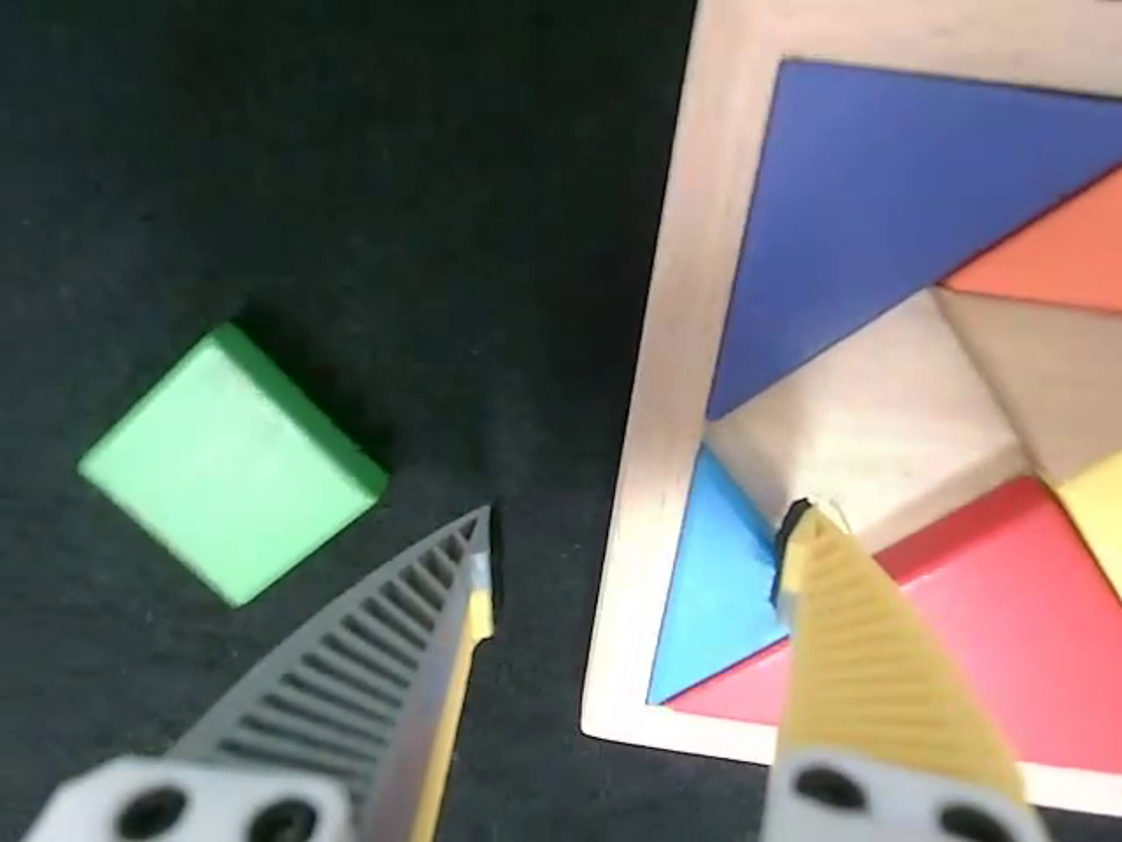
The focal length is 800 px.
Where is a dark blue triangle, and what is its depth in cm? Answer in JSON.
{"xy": [894, 195], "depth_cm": 10.3}
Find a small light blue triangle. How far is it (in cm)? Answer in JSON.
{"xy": [719, 588], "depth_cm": 12.9}
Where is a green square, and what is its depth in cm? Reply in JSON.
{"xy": [230, 463], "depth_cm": 12.5}
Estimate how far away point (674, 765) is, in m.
0.152
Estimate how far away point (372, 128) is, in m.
0.112
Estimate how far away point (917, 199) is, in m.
0.103
